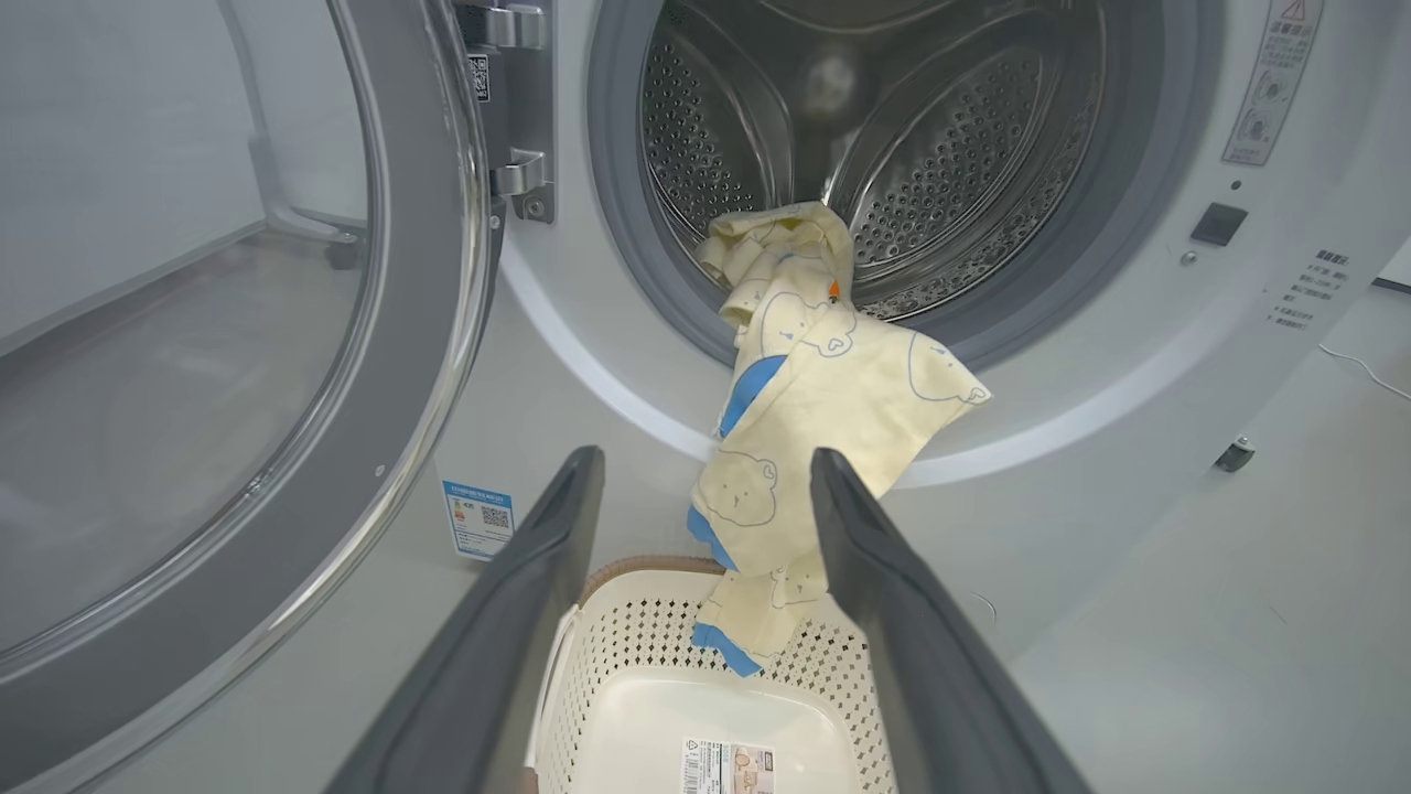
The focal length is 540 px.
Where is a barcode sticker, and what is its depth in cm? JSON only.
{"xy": [728, 768], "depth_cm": 45.4}
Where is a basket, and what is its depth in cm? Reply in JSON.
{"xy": [644, 693], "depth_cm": 49.6}
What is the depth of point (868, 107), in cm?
60.0
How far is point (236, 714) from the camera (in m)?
0.436
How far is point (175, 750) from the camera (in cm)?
41.4
